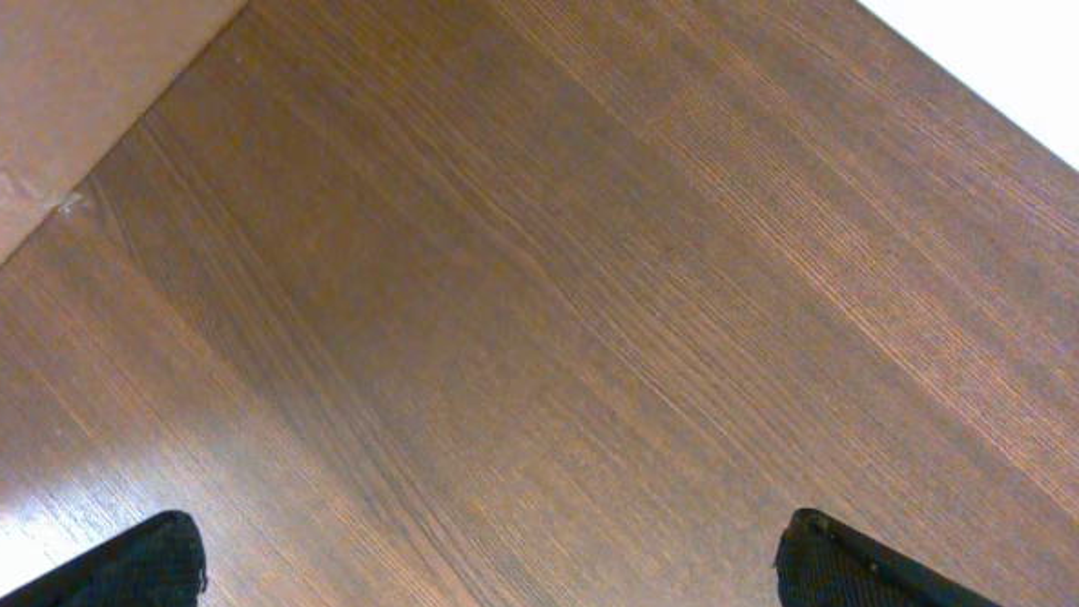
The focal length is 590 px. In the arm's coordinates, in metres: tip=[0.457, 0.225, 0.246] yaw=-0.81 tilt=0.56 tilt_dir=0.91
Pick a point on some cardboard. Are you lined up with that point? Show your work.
Cardboard: at (41, 72)
Going straight down, the gripper lands at: (534, 427)
Gap right in the image ≈ -0.277 m
Gap up in the image ≈ 0.198 m
Image right, in the arm's axes = (cos(yaw), sin(yaw)) = (cos(-0.81), sin(-0.81)) = (0.689, -0.724)
Image up, in the arm's axes = (-sin(yaw), cos(yaw)) = (0.724, 0.689)
Move = gap right × image right + gap up × image up = -0.277 × (0.689, -0.724) + 0.198 × (0.724, 0.689) = (-0.048, 0.337) m
New position = tip + move = (0.457, 0.225) + (-0.048, 0.337) = (0.409, 0.562) m
Length of the move = √((-0.048)² + 0.337²) = 0.340 m
Lined up (within 0.02 m)? 0.340 ≥ 0.02, so no
